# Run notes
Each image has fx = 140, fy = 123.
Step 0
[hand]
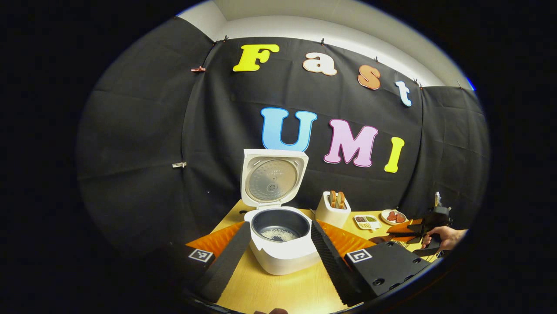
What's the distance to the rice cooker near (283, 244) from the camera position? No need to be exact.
31 cm.
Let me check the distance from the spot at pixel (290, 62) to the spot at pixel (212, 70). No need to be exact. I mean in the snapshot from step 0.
54 cm.
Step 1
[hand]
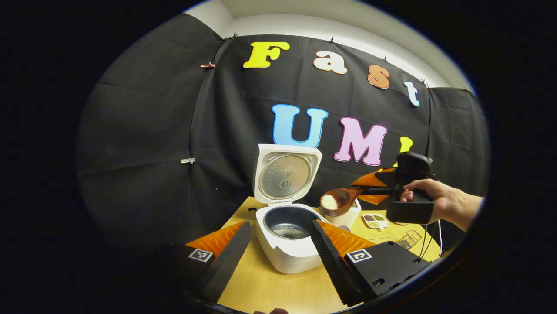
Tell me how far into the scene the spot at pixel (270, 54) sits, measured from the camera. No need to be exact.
68 cm.
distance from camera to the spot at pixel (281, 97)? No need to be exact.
75 cm.
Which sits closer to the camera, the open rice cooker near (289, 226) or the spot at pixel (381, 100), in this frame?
The open rice cooker near (289, 226).
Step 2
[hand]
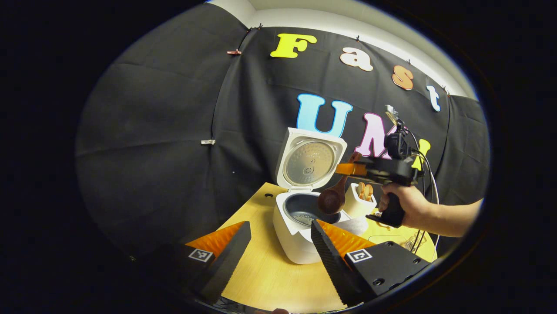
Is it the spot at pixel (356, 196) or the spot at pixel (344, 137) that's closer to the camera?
The spot at pixel (356, 196).
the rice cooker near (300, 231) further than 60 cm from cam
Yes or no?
No.
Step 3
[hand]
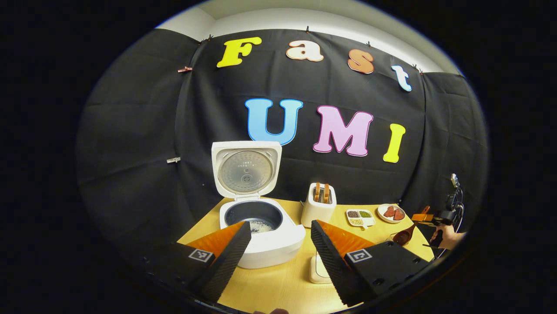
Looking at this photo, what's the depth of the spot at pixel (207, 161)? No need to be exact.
85 cm.
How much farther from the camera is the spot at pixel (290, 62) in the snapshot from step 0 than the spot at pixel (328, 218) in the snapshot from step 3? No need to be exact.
17 cm.
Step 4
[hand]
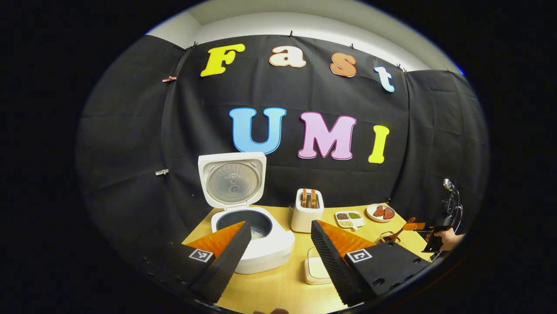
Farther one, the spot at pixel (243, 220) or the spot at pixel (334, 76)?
The spot at pixel (334, 76).
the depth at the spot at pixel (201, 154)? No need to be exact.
79 cm.
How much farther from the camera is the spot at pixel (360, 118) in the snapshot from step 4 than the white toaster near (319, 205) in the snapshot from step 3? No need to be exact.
22 cm.
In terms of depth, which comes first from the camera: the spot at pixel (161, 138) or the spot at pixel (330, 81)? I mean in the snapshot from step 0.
The spot at pixel (161, 138).
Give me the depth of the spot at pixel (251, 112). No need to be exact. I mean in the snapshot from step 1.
78 cm.
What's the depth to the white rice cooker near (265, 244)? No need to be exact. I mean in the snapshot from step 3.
28 cm.
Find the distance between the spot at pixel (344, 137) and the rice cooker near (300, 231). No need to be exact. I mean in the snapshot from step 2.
66 cm.
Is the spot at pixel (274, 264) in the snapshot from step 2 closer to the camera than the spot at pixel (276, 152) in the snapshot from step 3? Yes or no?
Yes.
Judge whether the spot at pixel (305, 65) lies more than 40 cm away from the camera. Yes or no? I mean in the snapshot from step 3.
Yes.
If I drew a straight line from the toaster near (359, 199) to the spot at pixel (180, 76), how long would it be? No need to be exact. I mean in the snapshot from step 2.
109 cm.
